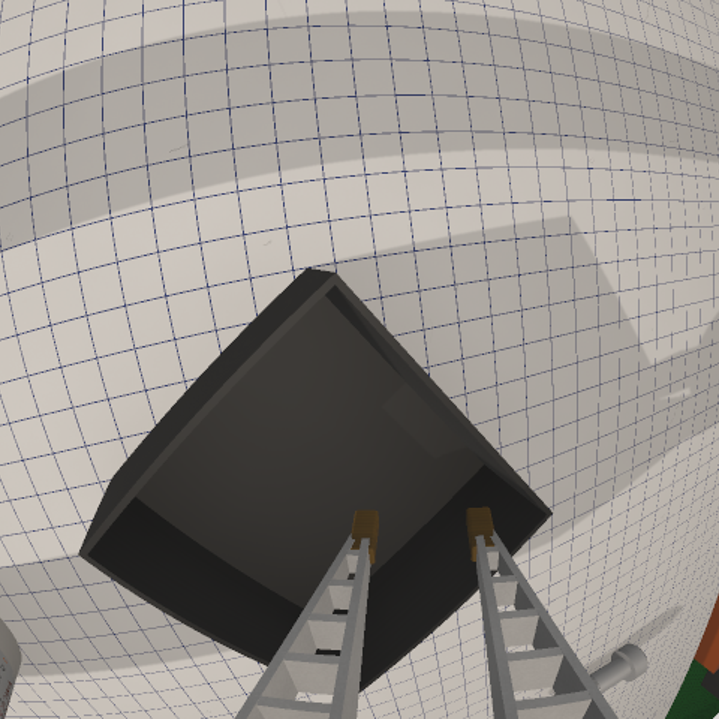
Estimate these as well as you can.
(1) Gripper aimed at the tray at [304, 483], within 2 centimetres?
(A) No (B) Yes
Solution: A
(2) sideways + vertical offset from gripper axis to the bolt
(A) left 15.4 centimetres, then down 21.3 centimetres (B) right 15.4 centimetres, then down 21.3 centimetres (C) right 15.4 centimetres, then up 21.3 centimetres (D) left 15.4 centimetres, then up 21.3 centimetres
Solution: B
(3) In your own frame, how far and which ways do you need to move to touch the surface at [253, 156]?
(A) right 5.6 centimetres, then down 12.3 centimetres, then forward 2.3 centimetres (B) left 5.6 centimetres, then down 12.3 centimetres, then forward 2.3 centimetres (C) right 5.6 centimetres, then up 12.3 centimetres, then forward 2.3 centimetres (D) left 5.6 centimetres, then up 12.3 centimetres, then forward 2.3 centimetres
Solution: D
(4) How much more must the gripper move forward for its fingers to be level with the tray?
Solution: 1.1 centimetres
